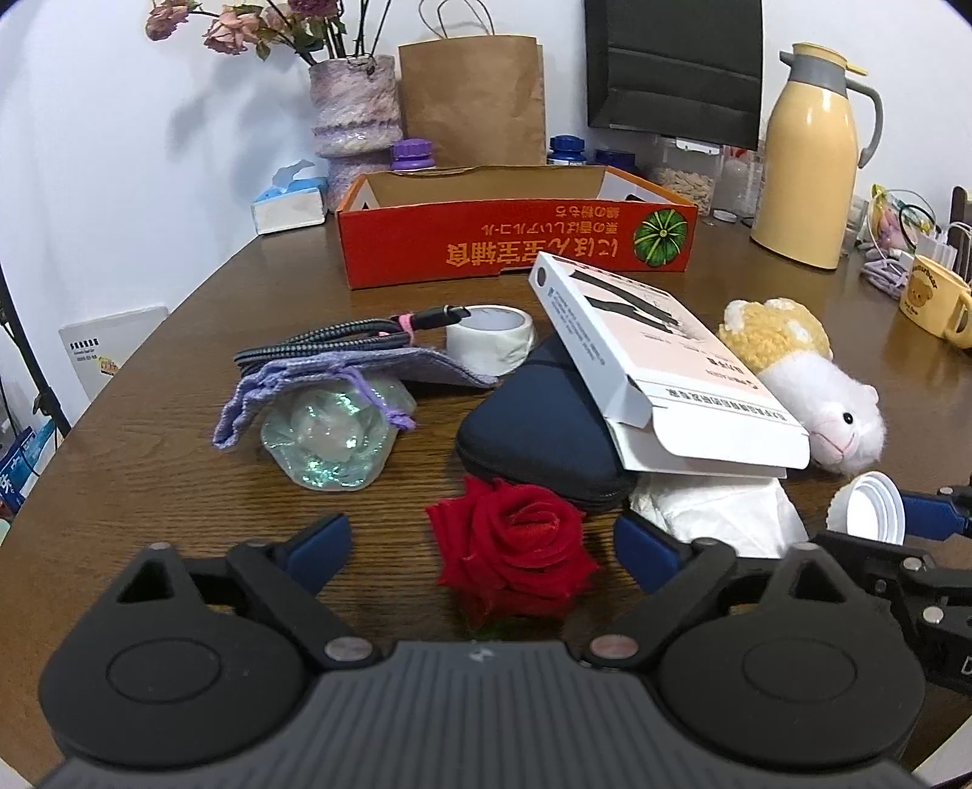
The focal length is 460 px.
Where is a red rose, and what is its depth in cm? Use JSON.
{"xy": [517, 547], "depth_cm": 13.4}
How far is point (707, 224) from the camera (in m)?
0.574
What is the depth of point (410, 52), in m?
0.507
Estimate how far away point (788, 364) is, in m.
0.193
